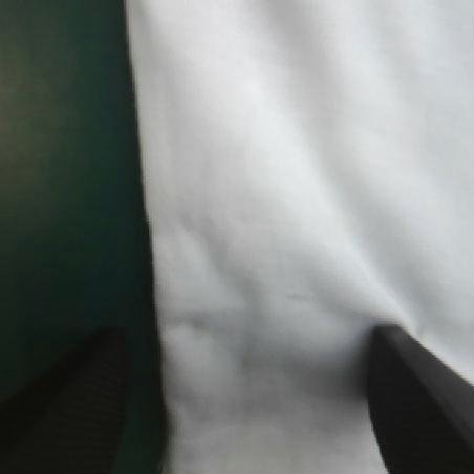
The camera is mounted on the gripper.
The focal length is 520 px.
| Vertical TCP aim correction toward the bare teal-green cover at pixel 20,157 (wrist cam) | Up. |
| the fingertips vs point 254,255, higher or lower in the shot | Lower. |
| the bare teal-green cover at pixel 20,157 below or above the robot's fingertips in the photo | Above. |
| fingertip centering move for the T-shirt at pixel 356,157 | Right 2.1cm, up 4.7cm. |
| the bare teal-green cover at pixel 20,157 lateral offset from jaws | Left 4.7cm. |
